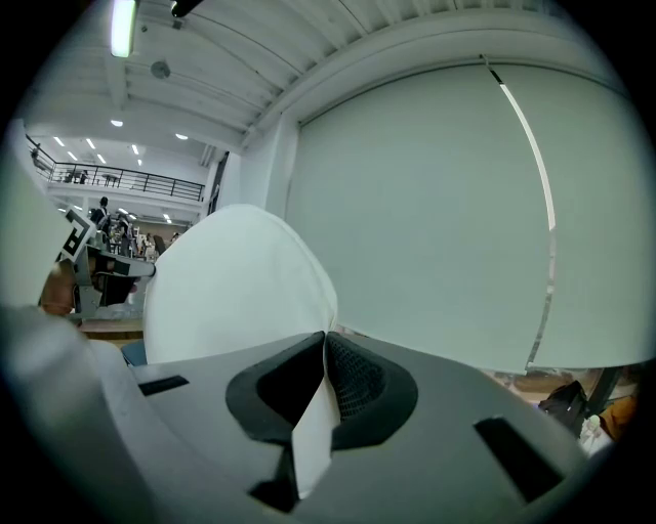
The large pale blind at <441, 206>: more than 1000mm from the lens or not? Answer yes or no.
No
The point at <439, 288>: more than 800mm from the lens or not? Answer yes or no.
No
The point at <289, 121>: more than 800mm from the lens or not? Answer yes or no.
Yes
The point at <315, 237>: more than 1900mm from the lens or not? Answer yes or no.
No
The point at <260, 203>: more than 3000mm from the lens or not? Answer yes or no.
No
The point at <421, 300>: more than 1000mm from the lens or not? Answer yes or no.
No
